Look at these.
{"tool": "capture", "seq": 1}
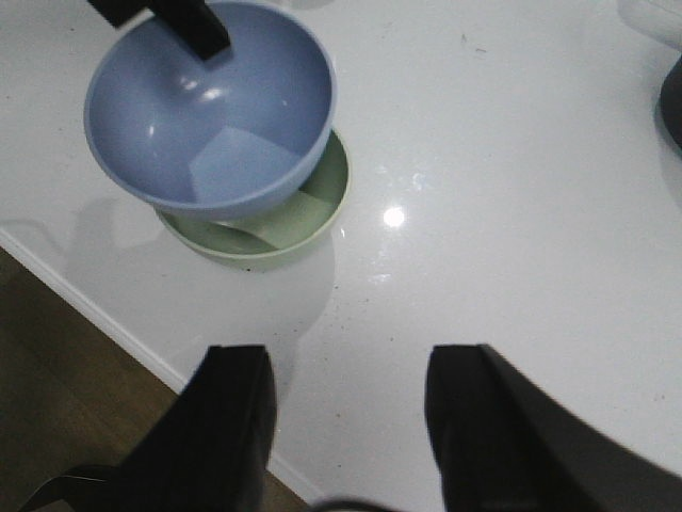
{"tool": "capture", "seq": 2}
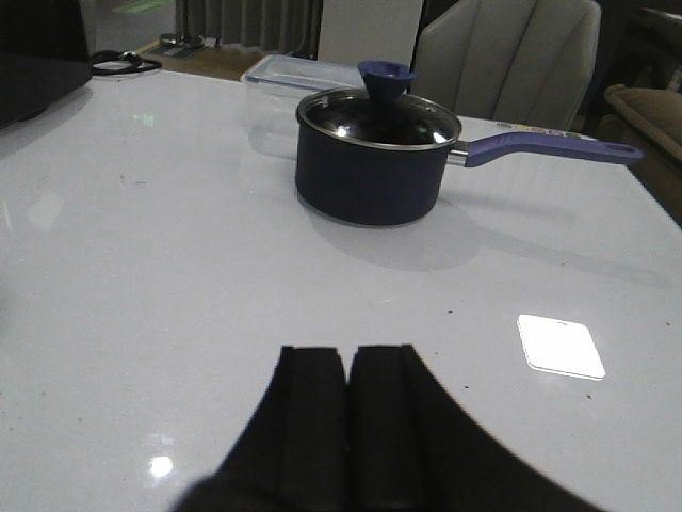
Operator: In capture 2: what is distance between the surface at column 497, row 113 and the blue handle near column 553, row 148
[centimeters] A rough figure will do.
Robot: 112
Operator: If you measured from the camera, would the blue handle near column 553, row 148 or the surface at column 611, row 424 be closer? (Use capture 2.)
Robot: surface at column 611, row 424
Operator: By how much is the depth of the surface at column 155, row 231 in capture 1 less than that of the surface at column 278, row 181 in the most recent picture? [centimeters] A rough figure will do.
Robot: 21
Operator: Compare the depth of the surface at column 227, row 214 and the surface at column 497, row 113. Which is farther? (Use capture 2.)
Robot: surface at column 497, row 113
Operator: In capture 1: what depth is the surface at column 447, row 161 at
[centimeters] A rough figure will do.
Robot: 43
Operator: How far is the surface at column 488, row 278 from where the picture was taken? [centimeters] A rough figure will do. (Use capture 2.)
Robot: 49
